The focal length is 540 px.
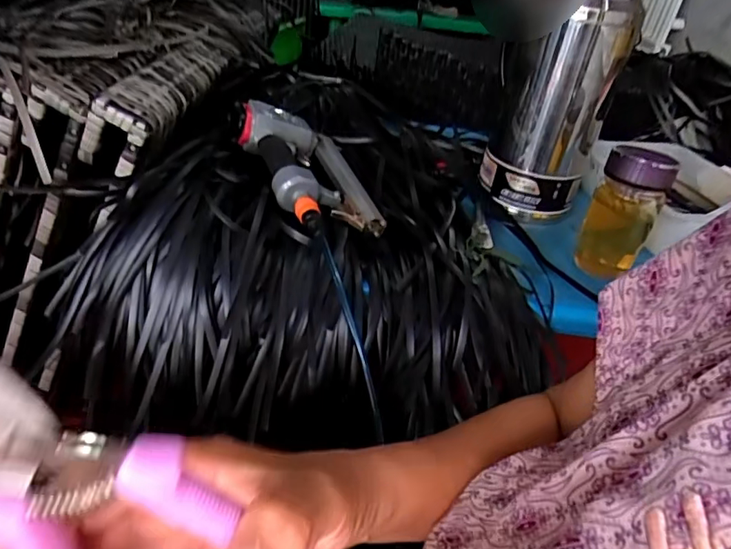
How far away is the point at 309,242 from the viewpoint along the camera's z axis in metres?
0.601

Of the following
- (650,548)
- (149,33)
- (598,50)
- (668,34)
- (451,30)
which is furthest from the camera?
(451,30)

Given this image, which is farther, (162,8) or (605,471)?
(162,8)

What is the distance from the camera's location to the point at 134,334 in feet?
1.982

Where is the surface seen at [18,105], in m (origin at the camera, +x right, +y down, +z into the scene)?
(-0.393, -0.191, 0.608)

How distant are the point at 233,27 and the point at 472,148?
45.8cm

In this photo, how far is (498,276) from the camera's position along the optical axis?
0.666m

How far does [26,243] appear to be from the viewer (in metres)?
0.843

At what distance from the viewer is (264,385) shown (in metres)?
0.553

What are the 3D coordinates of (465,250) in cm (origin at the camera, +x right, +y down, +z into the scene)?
(12.5, -3.0, 66.8)

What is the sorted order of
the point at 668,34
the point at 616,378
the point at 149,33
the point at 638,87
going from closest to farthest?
1. the point at 616,378
2. the point at 149,33
3. the point at 638,87
4. the point at 668,34

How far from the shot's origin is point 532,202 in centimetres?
80.0

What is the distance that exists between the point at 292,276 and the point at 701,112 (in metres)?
0.936

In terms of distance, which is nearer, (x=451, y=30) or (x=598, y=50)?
(x=598, y=50)

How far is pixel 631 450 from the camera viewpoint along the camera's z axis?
21.1 cm

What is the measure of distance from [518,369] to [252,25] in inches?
31.31

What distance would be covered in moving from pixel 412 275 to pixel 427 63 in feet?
2.377

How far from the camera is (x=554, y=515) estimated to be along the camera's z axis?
22.7cm

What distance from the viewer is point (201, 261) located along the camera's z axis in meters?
0.592

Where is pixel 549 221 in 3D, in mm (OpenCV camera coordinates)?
(282, -82, 820)

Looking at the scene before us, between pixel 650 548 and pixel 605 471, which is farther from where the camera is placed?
pixel 605 471

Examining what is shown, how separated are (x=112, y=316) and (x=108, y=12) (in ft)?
1.578

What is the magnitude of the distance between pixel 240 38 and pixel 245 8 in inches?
6.41
